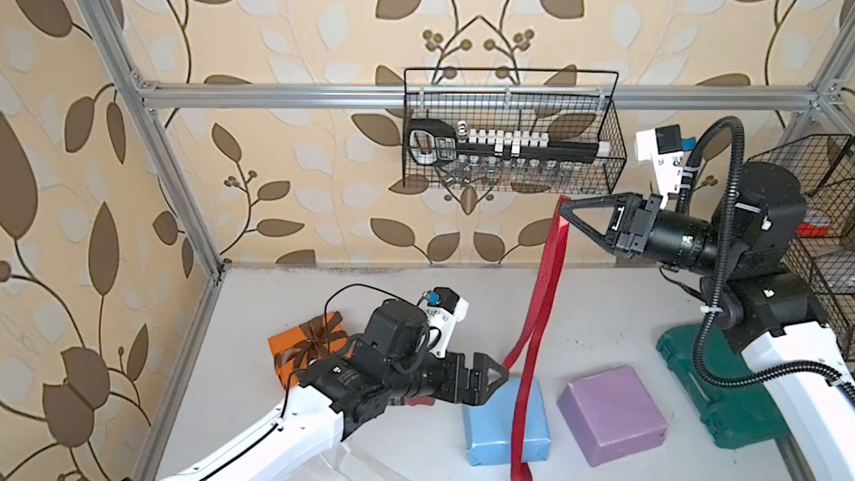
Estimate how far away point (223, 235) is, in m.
1.211
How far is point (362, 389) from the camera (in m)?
0.561
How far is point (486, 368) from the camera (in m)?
0.675
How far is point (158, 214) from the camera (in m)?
1.049
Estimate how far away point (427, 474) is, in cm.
91.4
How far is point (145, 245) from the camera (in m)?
0.998
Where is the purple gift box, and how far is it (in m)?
(611, 414), 0.902 m
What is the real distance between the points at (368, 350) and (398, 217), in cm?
61.0
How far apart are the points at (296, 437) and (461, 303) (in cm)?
29.4
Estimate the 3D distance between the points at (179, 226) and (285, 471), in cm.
82.0
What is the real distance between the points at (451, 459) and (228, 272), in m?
0.696
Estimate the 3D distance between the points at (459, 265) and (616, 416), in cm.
52.1
